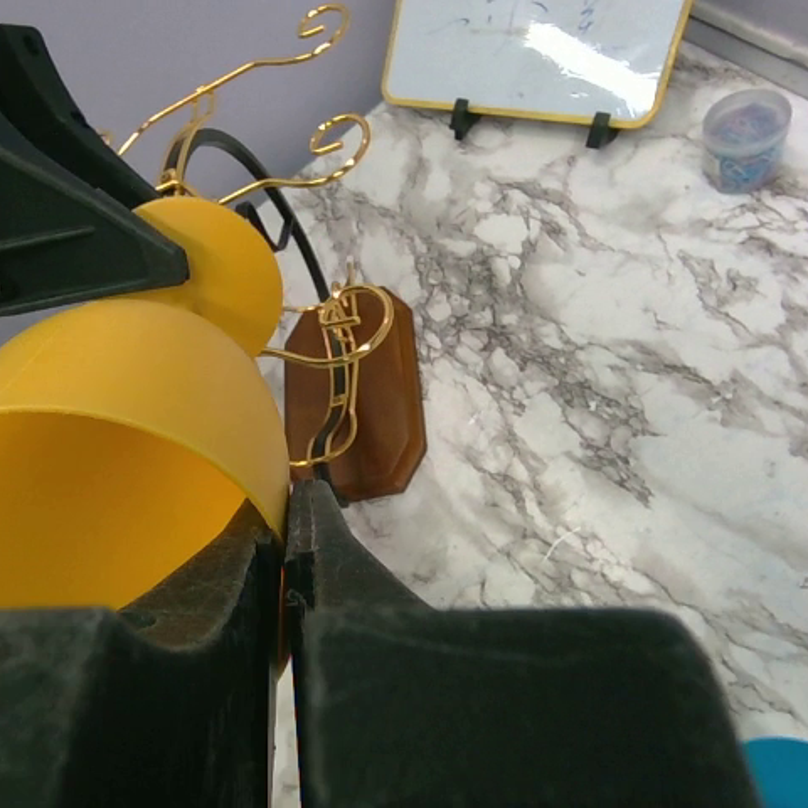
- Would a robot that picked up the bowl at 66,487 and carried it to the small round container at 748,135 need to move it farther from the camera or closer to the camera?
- Farther
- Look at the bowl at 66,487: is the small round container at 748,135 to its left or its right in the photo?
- Right
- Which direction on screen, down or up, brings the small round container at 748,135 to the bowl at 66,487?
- Down
